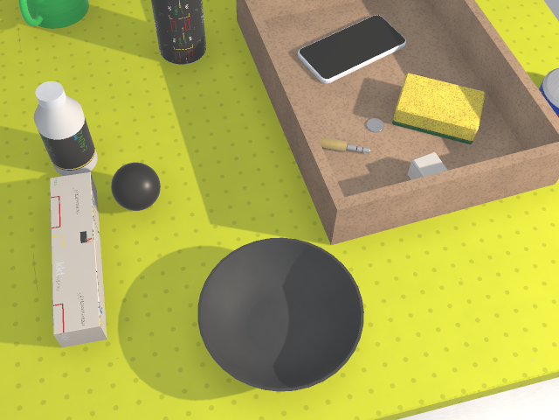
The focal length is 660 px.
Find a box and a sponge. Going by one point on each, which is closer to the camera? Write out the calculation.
Box: at (76, 261), depth: about 71.4 cm
Sponge: at (439, 108), depth: about 84.9 cm
Depths: 71.4 < 84.9
Closer to the camera: box
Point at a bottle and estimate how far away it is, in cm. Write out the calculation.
Position in the image: (64, 130)
Edges: (40, 136), (85, 120)
Span in the image = sqrt((85 - 40)^2 + (136 - 120)^2) = 48 px
Real span: about 5.3 cm
Distance = focal length * real span / span in the image = 660 * 5.3 / 48 = 72.9 cm
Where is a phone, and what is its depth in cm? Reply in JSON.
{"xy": [351, 48], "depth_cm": 93.9}
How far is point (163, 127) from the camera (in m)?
0.866
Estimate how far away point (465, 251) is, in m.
0.776
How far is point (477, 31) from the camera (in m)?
0.893
